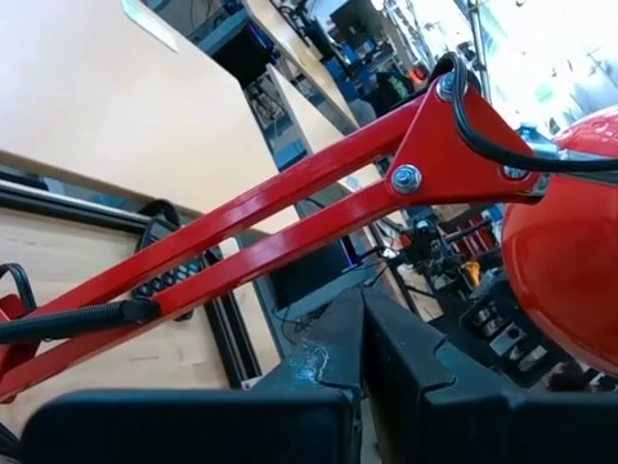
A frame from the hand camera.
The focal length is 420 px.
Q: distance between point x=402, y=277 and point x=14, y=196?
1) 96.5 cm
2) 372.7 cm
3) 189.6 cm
3)
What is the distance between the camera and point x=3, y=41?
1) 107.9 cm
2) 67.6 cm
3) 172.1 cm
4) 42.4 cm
2)
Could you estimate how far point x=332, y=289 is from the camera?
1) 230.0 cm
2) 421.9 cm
1)
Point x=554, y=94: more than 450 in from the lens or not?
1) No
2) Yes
1)
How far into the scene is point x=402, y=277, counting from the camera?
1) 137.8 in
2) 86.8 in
2)
